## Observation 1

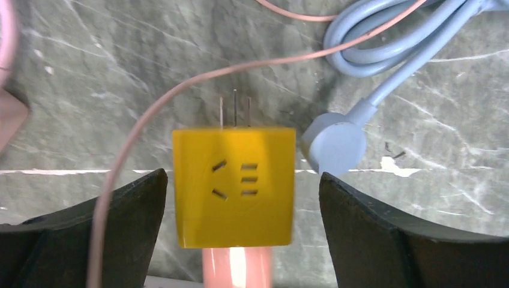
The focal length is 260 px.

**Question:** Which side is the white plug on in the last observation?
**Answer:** right

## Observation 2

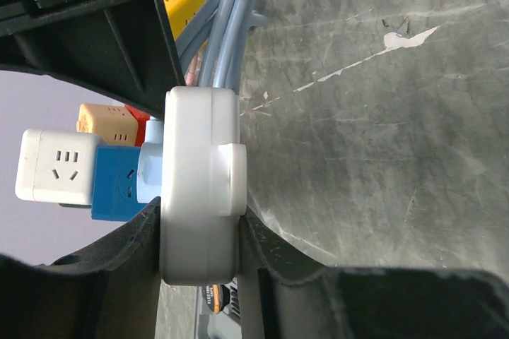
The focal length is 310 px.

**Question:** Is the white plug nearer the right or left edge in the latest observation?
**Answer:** left

